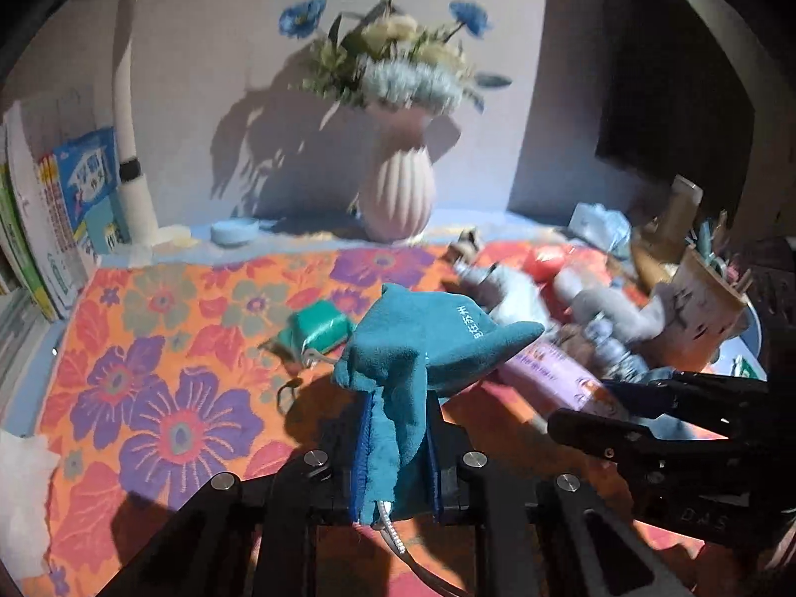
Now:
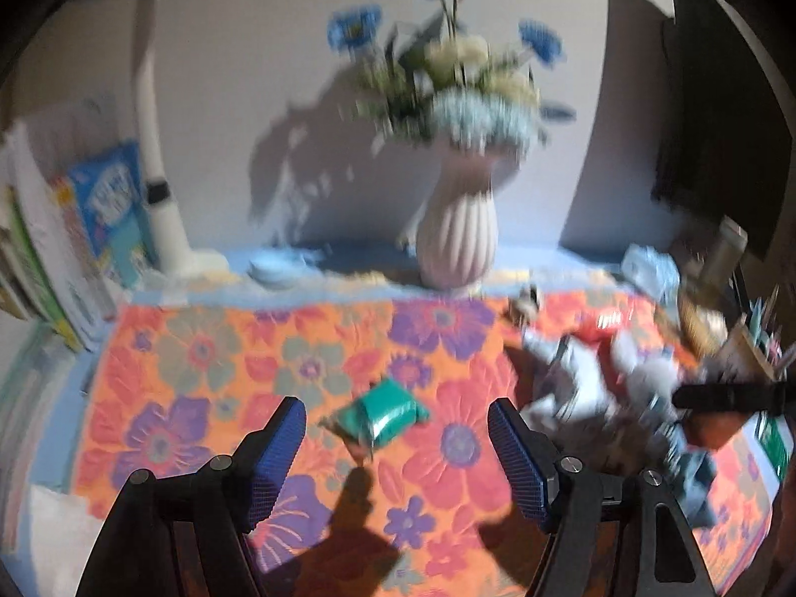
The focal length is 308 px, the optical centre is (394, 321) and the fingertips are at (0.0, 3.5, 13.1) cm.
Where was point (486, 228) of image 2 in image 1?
[421, 181]
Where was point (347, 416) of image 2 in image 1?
[282, 333]
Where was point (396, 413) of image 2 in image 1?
[326, 325]
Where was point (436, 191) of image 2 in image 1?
[374, 152]
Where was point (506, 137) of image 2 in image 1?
[430, 93]
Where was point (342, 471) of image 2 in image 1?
[276, 385]
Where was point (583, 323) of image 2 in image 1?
[525, 264]
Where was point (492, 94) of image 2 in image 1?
[419, 60]
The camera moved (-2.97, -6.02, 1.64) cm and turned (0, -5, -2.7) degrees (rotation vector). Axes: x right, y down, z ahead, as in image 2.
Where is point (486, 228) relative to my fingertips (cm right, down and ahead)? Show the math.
Same point in image 1: (421, 181)
Lens distortion: too large to triangulate
Estimated depth ≈ 29.1 cm
Right of the camera ≈ 9.4 cm
Down from the camera ≈ -9.4 cm
Offset = (right, down, depth) − fingertips = (9.4, -9.4, 29.1) − (0.0, 3.5, 13.1) = (9.4, -12.9, 16.0) cm
Between the fingers? no
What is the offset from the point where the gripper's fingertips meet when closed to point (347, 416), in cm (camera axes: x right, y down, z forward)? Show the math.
Same point in image 1: (282, 333)
Lens distortion: small
Without the rotation = (282, 333) rotated by (0, 5, 2.7) degrees = (311, 328)
Shift in y = 328 − 416 = -88 px
Pixels from centre = 328 − 321 = 7 px
Depth = (focal length × move down − pixels from centre × move ahead) / shift = (308 × (-6.02) − 7 × 1.64) / (-88) = (-1854.16 − 11.48) / (-88) = -1865.64 / (-88) = 21.2 cm
Right of the camera ≈ -3.3 cm
Down from the camera ≈ 6.8 cm
Offset = (right, down, depth) − fingertips = (-3.3, 6.8, 21.2) − (0.0, 3.5, 13.1) = (-3.3, 3.3, 8.1) cm
Between the fingers? no
